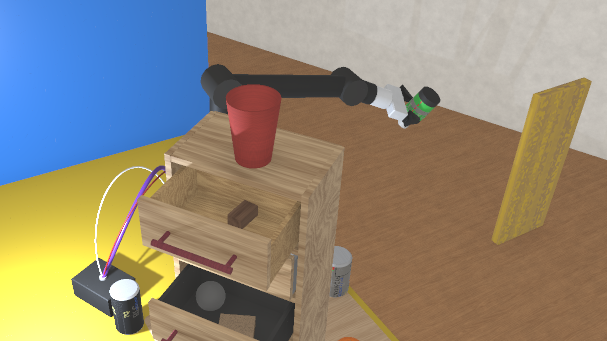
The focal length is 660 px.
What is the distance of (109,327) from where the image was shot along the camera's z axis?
1517 millimetres

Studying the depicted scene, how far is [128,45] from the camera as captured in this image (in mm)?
1912

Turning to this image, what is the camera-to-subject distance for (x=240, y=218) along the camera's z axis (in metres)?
1.104

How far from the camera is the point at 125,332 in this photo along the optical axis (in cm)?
149.3

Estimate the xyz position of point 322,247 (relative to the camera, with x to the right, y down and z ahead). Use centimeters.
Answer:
(3.3, 13.7, 118.1)

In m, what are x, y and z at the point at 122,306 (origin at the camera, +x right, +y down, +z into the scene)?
(-0.402, 0.302, 1.442)

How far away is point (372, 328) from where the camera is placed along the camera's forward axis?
1.564m

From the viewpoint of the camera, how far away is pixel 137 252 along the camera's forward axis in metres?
1.725

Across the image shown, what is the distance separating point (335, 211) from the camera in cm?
119.8

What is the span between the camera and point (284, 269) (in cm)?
110.4

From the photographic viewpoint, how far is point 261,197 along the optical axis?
44.48 inches
